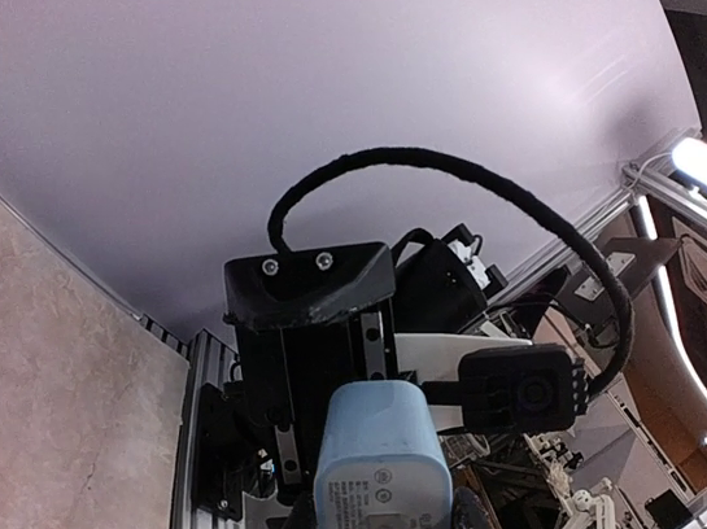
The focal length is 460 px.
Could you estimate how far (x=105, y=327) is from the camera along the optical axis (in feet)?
1.698

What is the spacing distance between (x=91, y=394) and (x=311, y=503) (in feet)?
1.469

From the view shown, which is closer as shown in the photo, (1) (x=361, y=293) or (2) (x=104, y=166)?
(1) (x=361, y=293)

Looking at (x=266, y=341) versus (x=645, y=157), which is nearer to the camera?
(x=266, y=341)

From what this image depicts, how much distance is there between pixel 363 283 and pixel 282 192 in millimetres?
485

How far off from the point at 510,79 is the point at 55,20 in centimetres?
62.4

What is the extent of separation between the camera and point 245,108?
1.815 ft

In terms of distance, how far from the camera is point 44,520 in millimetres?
282

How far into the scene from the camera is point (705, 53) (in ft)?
6.906

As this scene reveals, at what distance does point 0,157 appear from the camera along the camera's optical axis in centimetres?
50.6

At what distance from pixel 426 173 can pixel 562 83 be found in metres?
0.255

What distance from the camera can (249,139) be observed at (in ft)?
1.885

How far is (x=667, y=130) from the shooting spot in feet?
2.190

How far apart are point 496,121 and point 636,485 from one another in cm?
389.3

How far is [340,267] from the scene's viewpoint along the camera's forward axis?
0.158 meters

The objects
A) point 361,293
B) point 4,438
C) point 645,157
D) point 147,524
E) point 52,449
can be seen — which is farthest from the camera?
point 645,157

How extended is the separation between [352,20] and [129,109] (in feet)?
1.001

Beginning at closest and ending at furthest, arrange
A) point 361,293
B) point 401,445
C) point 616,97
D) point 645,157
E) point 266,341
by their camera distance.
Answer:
point 401,445 → point 361,293 → point 266,341 → point 616,97 → point 645,157

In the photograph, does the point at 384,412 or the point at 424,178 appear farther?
the point at 424,178

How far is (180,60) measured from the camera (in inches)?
19.98

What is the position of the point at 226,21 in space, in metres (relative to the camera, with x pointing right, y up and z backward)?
(-0.158, 0.298, -0.496)

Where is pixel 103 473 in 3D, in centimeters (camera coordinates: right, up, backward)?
(-24.9, -20.1, -37.2)

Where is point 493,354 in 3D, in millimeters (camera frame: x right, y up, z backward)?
(57, -37, -178)
